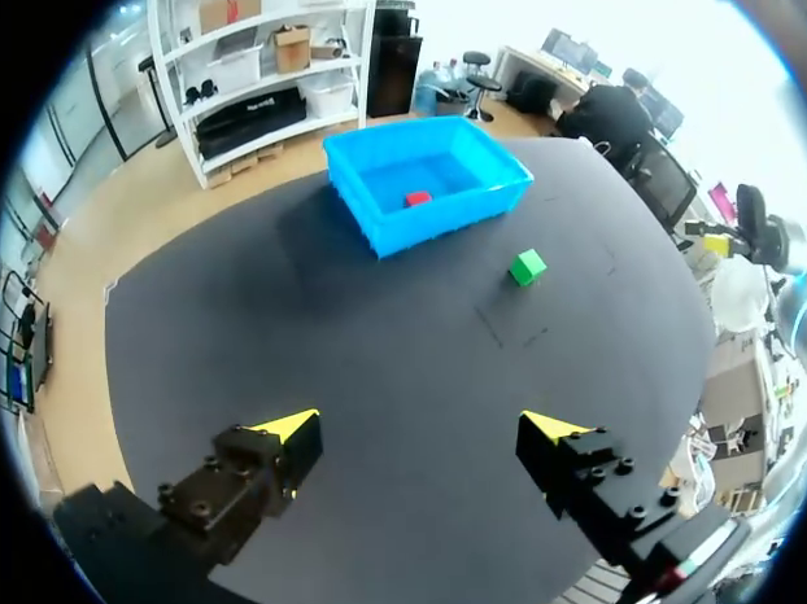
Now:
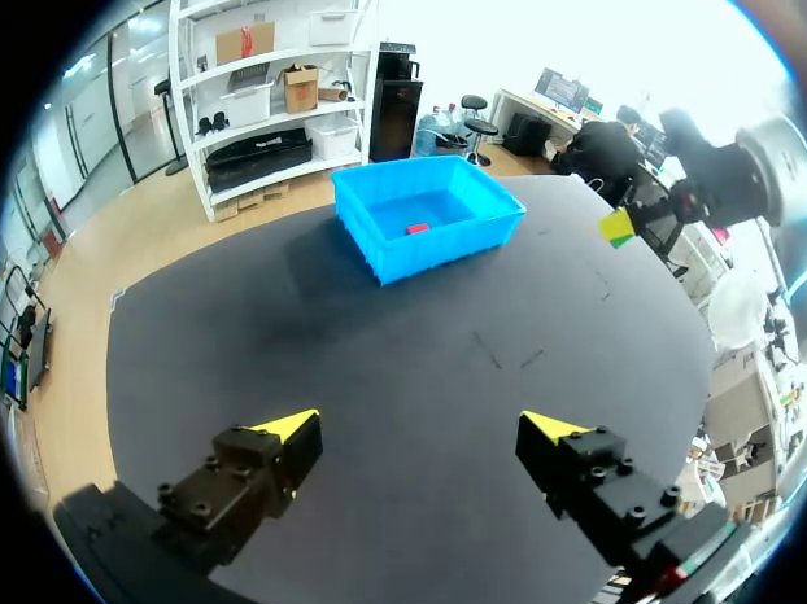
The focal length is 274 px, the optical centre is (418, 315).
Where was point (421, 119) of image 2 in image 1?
[420, 75]
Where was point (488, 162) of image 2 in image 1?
[491, 118]
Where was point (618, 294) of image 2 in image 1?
[624, 270]
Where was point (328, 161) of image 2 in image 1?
[324, 119]
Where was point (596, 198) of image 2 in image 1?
[603, 164]
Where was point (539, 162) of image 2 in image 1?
[543, 119]
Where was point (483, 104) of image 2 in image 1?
[486, 60]
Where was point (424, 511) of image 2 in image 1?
[425, 493]
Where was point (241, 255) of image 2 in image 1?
[232, 234]
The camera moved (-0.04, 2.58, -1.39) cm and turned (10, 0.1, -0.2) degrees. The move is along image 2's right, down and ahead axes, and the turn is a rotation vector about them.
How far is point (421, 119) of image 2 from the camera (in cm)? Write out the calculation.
Same point in image 1: (420, 75)
Lens distortion: too large to triangulate
Estimated depth ≈ 177.1 cm
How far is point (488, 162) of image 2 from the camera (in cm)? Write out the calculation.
Same point in image 1: (491, 118)
Lens distortion: too large to triangulate
Estimated depth ≈ 213.9 cm
